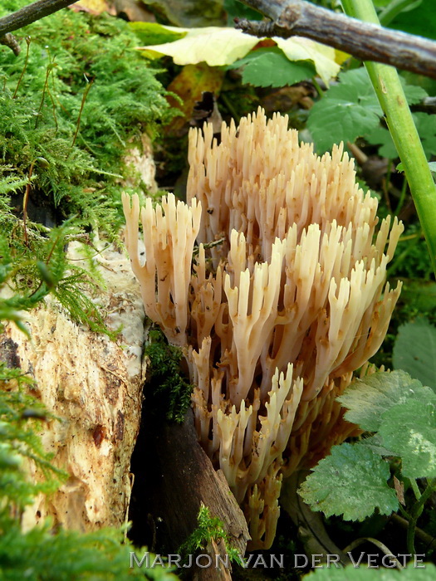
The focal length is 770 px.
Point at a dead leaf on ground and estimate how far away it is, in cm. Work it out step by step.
Location: (193, 90)
Edge pixels: (167, 130), (209, 66)
Span in pixels = sqrt((209 - 167)^2 + (130 - 66)^2) = 77 px
Real span ≈ 2.4 cm
Distance from the camera = focal length * real span / span in pixels = 770 * 2.4 / 77 = 24.0 cm
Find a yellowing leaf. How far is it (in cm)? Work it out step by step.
Location: (240, 46)
Edge pixels: (142, 46), (335, 56)
Span in pixels = sqrt((335 - 142)^2 + (56 - 46)^2) = 193 px
Real span ≈ 5.7 cm
Distance from the camera = focal length * real span / span in pixels = 770 * 5.7 / 193 = 22.7 cm
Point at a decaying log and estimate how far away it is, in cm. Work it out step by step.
Location: (185, 491)
Edge pixels: (145, 395), (225, 578)
Span in pixels = sqrt((225 - 145)^2 + (578 - 395)^2) = 200 px
Real span ≈ 4.0 cm
Distance from the camera = focal length * real span / span in pixels = 770 * 4.0 / 200 = 15.4 cm
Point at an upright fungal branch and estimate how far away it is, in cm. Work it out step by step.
Location: (266, 299)
Edge pixels: (259, 109), (269, 544)
Span in pixels = sqrt((269 - 259)^2 + (544 - 109)^2) = 435 px
Real span ≈ 9.0 cm
Distance from the camera = focal length * real span / span in pixels = 770 * 9.0 / 435 = 15.9 cm
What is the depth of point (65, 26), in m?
0.21
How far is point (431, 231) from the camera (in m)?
0.16
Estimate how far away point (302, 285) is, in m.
0.15
